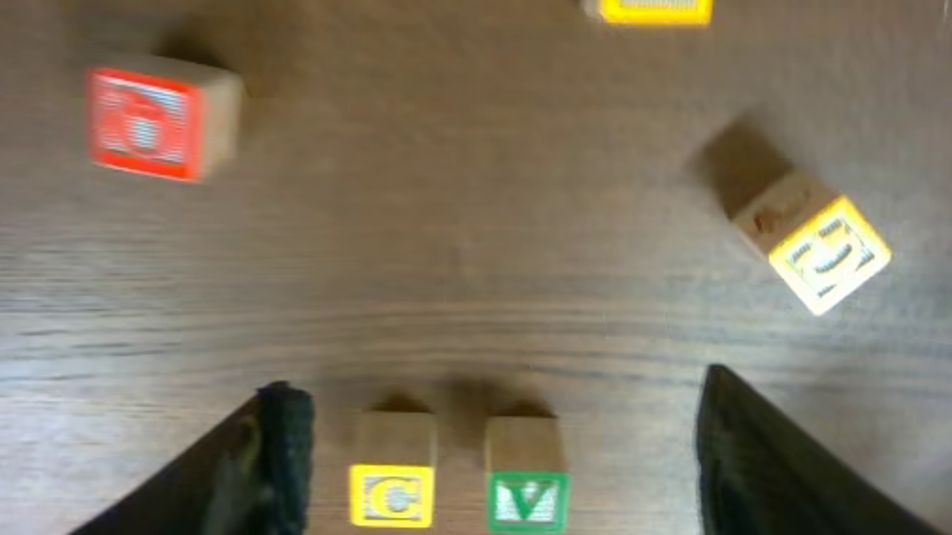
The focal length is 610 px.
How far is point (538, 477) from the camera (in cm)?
21.6
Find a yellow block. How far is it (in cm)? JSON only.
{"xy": [393, 490], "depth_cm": 22.0}
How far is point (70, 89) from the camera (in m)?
0.20
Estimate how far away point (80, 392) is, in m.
0.24
